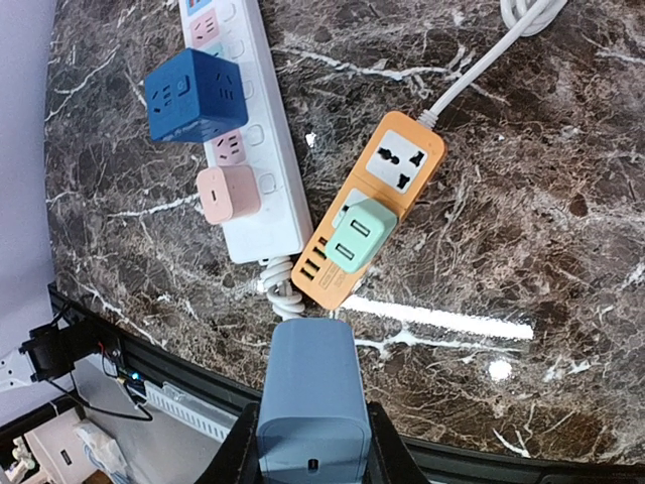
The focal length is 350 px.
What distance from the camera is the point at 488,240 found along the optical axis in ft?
0.79

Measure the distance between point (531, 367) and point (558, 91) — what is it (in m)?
0.22

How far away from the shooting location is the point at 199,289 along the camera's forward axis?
38.0cm

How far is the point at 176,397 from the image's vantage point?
0.45 meters

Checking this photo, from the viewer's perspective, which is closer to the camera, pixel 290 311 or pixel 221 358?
pixel 290 311

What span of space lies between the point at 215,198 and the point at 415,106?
0.550 ft

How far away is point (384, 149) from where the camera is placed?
0.763ft

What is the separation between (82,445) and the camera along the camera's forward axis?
0.63 meters

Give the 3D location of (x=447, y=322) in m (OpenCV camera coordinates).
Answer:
(0.111, 0.065, 0.265)

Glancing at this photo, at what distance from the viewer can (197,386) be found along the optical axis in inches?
16.71

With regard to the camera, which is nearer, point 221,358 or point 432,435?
point 432,435

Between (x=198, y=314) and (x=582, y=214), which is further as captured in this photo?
(x=198, y=314)

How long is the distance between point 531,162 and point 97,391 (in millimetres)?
834

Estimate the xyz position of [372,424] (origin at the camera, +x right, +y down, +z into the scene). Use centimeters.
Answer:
(1.5, 4.6, 7.9)

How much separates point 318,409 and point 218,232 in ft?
0.98

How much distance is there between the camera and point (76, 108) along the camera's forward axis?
0.44 m

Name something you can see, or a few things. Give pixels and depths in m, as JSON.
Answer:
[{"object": "pale blue plug", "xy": [310, 396], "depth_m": 0.078}]

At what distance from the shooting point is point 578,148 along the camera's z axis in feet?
0.64
